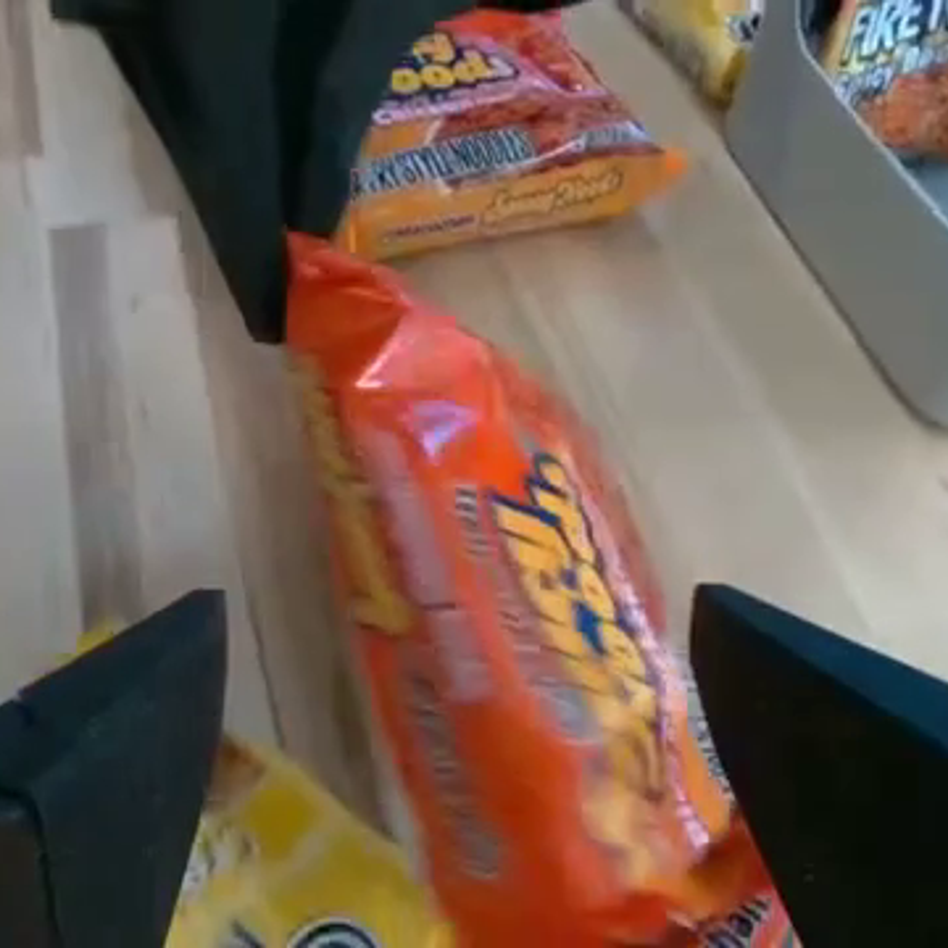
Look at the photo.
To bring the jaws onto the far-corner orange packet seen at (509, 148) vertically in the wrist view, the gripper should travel 5.8 centimeters up.
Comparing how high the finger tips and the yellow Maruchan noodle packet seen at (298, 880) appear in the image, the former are higher.
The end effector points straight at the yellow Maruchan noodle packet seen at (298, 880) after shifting 2.9 centimeters to the left and 8.5 centimeters down.
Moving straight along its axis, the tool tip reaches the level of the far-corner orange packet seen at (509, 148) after 22.2 centimeters.
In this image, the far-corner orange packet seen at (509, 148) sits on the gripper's right.
